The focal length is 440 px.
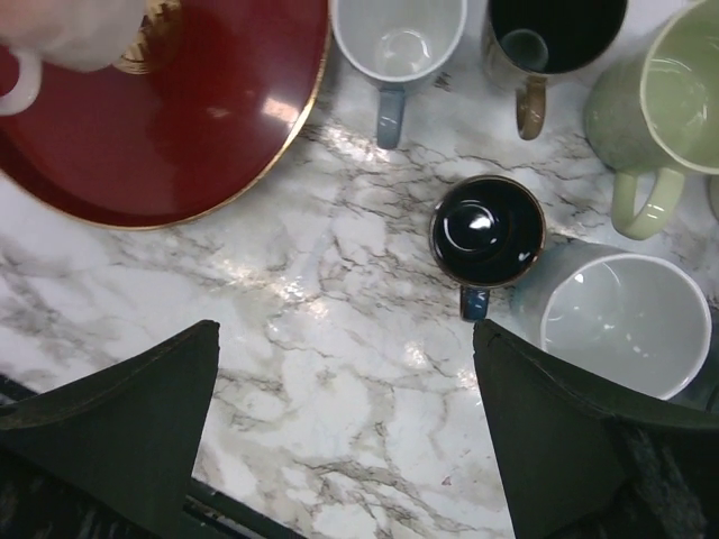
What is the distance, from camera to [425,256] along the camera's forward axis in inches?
12.95

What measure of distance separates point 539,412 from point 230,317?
0.300 meters

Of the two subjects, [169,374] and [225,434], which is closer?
[169,374]

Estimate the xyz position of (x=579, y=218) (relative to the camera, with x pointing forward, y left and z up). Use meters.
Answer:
(0.312, -0.154, 0.038)

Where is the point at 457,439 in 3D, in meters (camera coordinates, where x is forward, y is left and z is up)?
(0.348, -0.076, -0.133)

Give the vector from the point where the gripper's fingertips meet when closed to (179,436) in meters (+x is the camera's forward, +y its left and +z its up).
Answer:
(-0.034, 0.042, -0.023)

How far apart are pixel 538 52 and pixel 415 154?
0.341 ft

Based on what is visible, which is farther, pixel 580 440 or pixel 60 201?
pixel 60 201

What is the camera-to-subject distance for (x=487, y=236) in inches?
12.22

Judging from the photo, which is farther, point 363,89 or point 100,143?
point 100,143

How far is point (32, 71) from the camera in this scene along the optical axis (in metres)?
0.238

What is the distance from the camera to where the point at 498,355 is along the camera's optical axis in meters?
0.120

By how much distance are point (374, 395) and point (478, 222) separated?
0.156 m

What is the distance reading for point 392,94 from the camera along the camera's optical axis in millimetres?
247

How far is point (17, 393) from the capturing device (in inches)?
15.41

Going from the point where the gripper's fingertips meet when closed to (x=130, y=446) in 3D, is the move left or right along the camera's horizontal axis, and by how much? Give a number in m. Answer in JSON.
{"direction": "left", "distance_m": 0.043}

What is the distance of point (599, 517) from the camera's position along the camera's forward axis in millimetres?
71

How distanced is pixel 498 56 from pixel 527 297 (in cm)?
14.1

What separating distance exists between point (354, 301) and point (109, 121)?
0.235 m

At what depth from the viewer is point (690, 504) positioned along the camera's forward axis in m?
0.054

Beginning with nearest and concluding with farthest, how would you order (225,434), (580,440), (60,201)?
(580,440), (60,201), (225,434)

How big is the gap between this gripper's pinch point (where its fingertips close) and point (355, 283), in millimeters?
190

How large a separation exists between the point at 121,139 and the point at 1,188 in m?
0.120

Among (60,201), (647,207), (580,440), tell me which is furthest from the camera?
(60,201)

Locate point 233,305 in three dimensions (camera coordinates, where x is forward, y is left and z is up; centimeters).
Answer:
(35.3, 10.4, -2.7)

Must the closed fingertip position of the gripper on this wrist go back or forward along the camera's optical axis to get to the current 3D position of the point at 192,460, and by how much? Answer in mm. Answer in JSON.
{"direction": "back", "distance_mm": 24}

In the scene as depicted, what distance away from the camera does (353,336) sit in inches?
13.59
